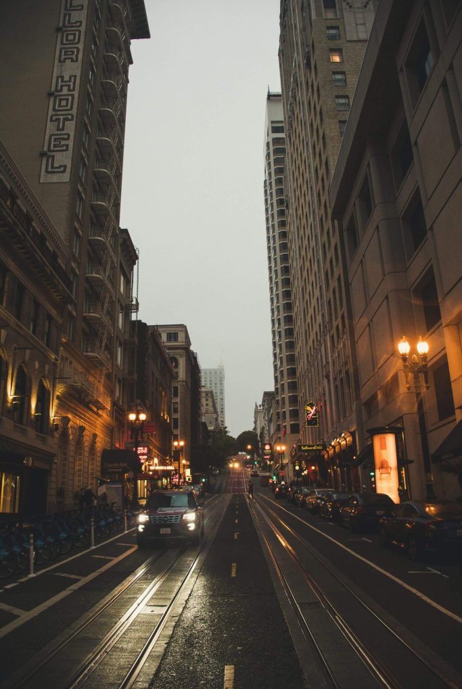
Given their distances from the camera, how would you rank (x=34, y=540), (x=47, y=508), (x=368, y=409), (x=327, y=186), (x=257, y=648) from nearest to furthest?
(x=257, y=648) → (x=34, y=540) → (x=47, y=508) → (x=368, y=409) → (x=327, y=186)

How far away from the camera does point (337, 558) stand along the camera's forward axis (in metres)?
15.5

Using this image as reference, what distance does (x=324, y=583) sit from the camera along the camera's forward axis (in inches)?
462

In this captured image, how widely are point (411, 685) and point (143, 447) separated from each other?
150ft

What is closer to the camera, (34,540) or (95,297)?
(34,540)

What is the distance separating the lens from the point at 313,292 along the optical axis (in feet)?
230

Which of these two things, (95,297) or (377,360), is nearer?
(377,360)

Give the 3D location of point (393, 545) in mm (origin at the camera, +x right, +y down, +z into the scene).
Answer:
(5021, 6234, 16844)

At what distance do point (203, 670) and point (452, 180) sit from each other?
866 inches

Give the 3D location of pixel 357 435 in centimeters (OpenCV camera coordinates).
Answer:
(1012, 725, 4356)

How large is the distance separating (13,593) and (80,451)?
96.7ft

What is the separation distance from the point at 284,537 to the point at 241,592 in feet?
35.1

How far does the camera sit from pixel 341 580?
12.0 metres

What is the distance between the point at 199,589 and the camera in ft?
37.6

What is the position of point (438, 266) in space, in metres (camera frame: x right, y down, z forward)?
(9.54, -3.57, 25.02)

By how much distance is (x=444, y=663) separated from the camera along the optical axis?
6527 millimetres

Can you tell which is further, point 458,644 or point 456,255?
point 456,255

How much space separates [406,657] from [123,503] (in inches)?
1150

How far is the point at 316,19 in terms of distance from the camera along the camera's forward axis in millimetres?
59375

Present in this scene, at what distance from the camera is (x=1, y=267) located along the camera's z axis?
26109 mm

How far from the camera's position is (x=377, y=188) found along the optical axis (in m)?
35.7

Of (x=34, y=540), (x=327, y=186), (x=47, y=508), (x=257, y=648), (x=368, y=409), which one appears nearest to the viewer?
(x=257, y=648)

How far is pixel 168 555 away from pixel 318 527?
1089 centimetres
